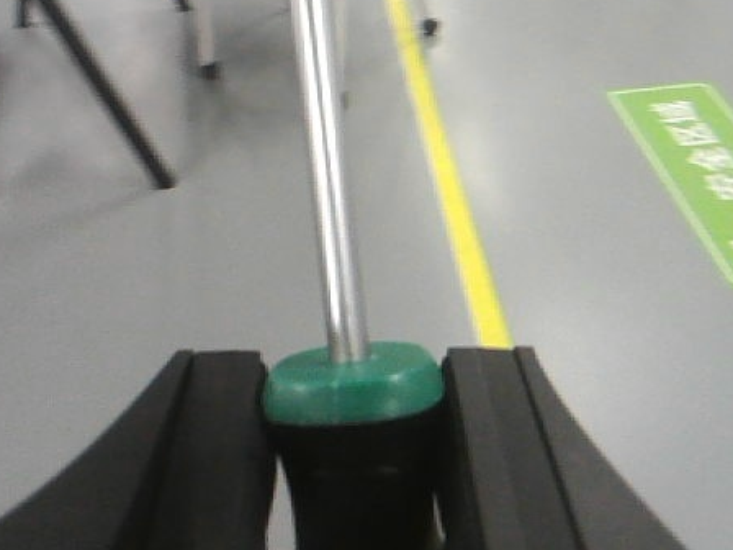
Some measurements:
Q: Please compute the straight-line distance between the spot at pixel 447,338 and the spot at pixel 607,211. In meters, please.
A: Somewhere around 0.52 m.
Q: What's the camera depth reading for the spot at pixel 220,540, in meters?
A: 0.08 m.
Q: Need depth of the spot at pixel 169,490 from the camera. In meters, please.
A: Its depth is about 0.09 m.
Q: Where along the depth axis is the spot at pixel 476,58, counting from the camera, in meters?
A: It's roughly 2.28 m from the lens.
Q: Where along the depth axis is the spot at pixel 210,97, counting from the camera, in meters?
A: It's about 2.20 m away.
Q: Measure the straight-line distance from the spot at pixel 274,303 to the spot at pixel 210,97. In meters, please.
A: I'd say 0.84 m.
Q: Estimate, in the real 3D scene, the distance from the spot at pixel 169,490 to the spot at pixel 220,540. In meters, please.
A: I'd say 0.01 m.
